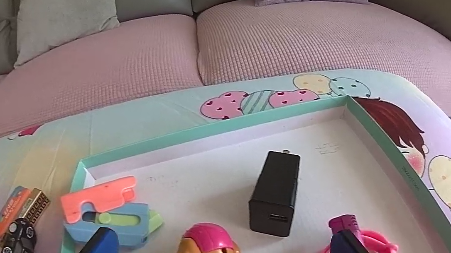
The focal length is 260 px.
Suppose the black charger slid a tiny bit right within the picture. Would its on-screen distance from the coral-and-blue cutter grow?

yes

Which side edge of the image is the black charger not nearer to than the coral-and-blue cutter, left or right?

left

Which side edge of the frame is the purple lighter closest to: right or left?

right

Could the gripper sweep through the whole right half of the photo and hit the purple lighter?

yes

